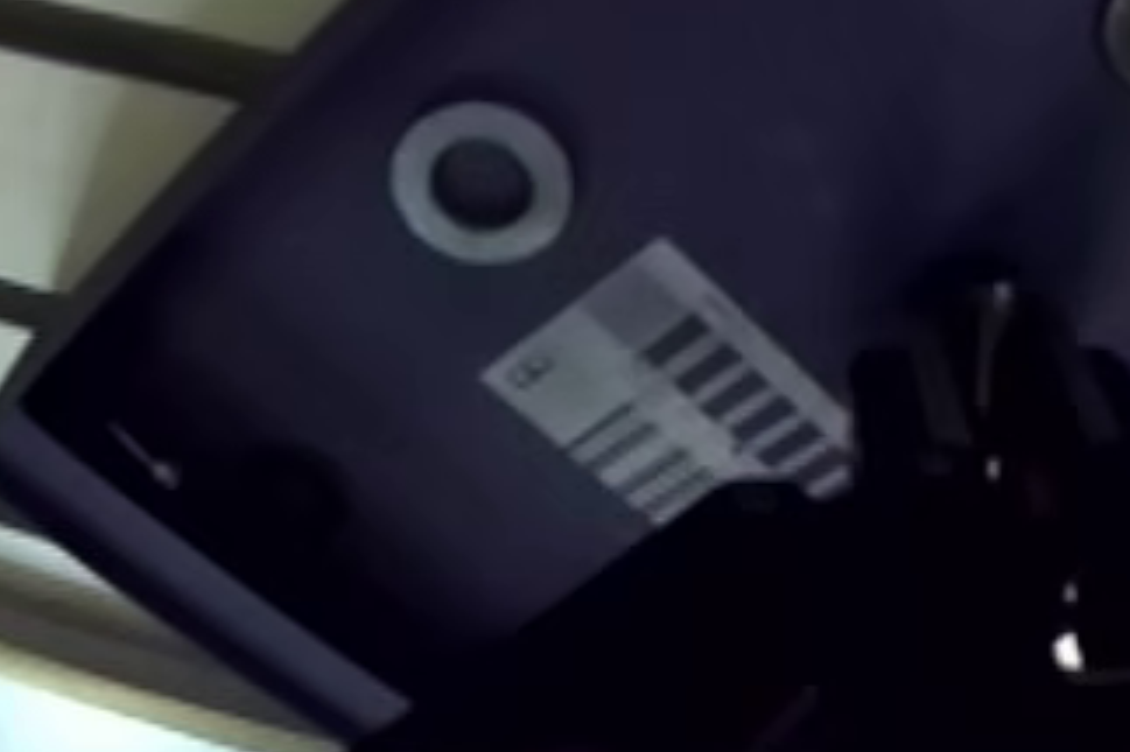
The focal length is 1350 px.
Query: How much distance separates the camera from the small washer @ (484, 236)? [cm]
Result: 17.1 centimeters
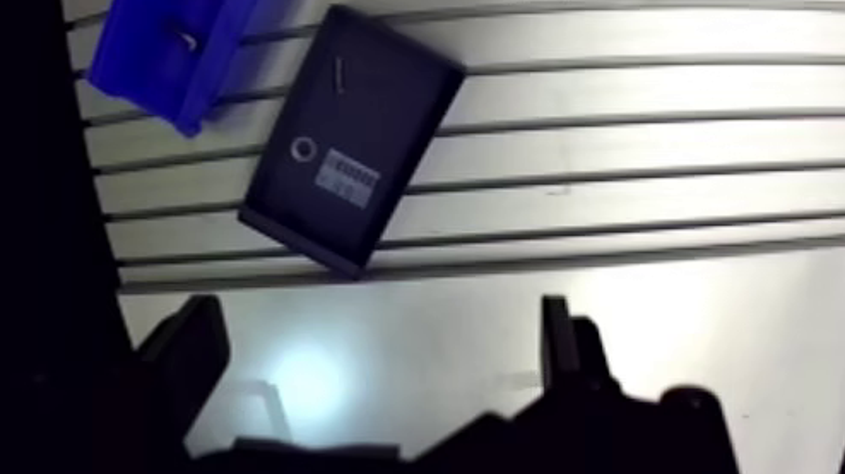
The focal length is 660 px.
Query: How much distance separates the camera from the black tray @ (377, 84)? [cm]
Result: 53.7 centimeters
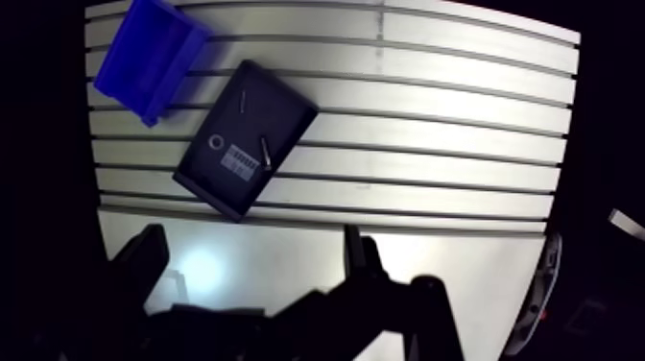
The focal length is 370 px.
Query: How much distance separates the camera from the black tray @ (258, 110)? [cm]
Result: 50.8 centimeters
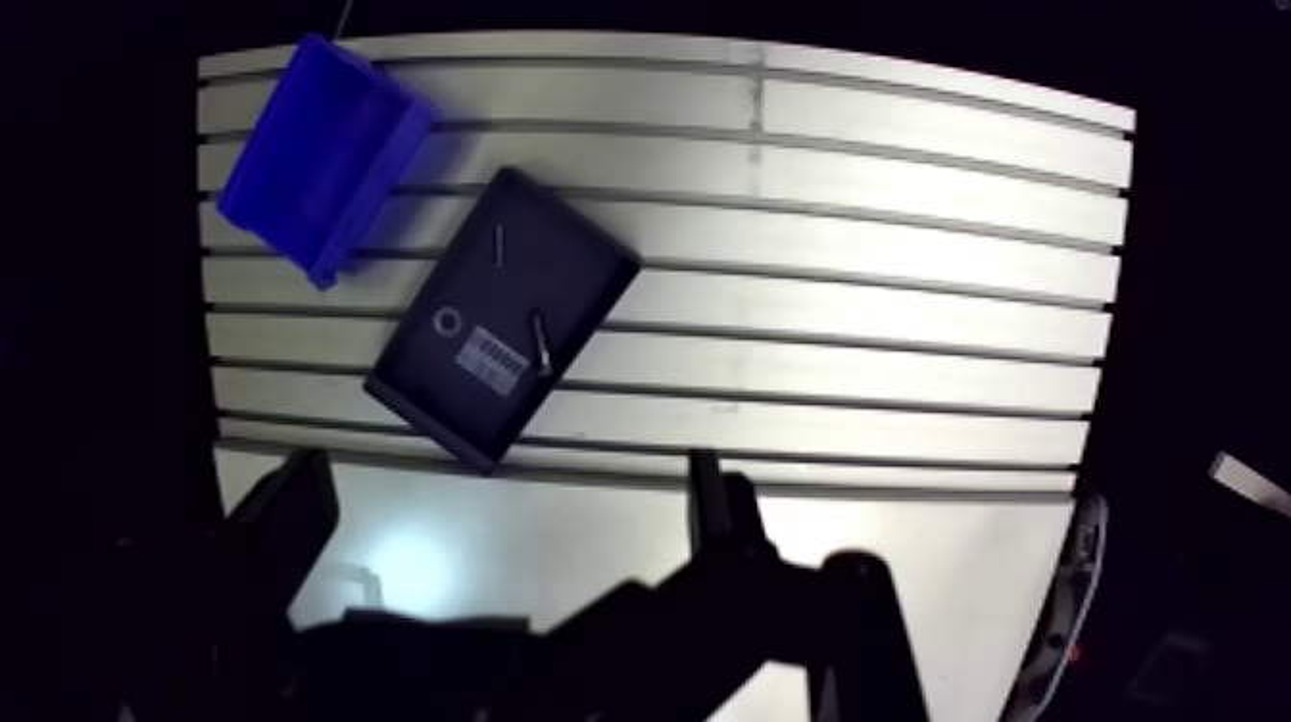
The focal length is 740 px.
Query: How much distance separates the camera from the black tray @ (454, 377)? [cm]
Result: 57.6 centimeters
